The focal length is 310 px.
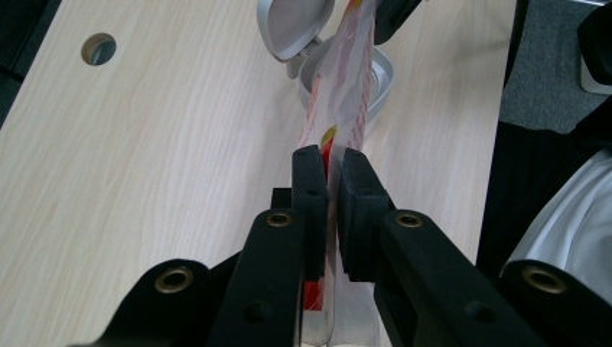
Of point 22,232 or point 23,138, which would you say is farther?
point 23,138

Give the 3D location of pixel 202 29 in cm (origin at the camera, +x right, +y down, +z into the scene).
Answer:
(-13.7, -19.1, 41.4)

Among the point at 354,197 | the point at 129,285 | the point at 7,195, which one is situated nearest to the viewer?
the point at 354,197

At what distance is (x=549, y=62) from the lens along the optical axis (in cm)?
101.2

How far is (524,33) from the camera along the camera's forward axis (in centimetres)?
104.1

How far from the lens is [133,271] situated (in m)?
0.354

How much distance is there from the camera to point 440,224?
0.342 meters

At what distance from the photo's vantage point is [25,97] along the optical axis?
0.412 metres

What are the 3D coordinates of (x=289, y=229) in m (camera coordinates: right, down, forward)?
(-0.004, 0.013, 0.074)

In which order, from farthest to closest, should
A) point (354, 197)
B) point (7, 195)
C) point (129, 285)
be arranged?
1. point (7, 195)
2. point (129, 285)
3. point (354, 197)

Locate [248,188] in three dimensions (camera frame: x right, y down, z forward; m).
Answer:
(-0.066, 0.017, 0.365)

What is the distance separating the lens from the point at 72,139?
1.293 feet

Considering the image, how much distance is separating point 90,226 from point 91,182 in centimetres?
5.3

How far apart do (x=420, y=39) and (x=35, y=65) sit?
1.677 ft

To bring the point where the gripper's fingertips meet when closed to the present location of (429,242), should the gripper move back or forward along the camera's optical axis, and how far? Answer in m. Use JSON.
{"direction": "back", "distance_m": 0.042}

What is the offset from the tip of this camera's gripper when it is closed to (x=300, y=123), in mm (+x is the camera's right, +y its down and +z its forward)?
(-16, -62, 265)

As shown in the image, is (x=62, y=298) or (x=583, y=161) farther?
(x=583, y=161)

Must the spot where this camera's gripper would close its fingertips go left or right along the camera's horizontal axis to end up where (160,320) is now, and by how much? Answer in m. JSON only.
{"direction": "left", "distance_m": 0.034}

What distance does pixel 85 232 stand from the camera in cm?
36.8

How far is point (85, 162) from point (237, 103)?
0.202m

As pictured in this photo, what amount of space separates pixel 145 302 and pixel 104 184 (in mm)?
389

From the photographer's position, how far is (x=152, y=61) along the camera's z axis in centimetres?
40.9

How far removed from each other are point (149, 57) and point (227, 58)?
106mm

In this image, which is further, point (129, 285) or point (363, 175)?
point (129, 285)

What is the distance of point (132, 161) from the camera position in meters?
0.382

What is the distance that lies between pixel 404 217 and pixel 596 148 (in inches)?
18.86

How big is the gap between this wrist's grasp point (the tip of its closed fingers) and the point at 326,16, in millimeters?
217
